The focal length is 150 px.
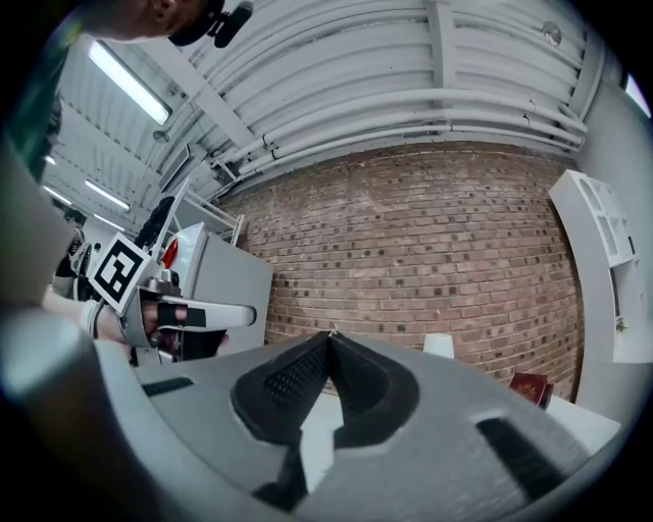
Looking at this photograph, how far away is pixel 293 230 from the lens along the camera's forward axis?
1.16 meters

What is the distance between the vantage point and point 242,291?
0.74m

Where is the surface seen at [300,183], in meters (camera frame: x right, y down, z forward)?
(-0.270, -0.671, 1.339)

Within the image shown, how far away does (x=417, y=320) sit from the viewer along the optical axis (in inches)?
26.46

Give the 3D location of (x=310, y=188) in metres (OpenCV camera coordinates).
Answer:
(-0.163, -0.581, 1.263)

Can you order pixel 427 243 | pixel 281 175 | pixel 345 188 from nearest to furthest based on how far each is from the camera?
pixel 427 243, pixel 345 188, pixel 281 175

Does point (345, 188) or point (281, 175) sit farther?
point (281, 175)

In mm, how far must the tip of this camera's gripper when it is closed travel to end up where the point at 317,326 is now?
823

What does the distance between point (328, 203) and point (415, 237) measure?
2.171ft

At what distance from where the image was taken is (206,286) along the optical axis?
552 millimetres

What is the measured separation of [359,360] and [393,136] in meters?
1.60

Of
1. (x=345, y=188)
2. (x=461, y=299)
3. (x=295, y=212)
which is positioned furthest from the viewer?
(x=295, y=212)

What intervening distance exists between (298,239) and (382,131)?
109.5 cm

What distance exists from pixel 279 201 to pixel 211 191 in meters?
1.25

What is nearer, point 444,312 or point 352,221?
point 444,312

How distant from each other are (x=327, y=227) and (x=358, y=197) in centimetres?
31.7

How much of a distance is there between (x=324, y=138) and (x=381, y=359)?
4.667 feet

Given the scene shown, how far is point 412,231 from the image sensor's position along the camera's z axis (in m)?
0.83

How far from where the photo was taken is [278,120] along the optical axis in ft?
4.01

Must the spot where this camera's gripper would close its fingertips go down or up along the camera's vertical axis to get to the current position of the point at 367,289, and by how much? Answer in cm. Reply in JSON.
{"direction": "down", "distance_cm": 13.2}

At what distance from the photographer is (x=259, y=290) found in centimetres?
87.1

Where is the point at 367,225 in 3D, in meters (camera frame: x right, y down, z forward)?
(0.242, -0.186, 0.949)

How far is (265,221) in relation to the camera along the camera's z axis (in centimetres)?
132.3

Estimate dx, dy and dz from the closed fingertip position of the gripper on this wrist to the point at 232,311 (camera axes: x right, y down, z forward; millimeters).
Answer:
(-101, 9, 42)

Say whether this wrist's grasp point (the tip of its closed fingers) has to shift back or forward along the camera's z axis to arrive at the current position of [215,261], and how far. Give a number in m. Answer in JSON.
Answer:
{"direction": "forward", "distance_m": 0.499}

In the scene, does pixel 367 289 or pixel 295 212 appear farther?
pixel 295 212

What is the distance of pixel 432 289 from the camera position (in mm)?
696
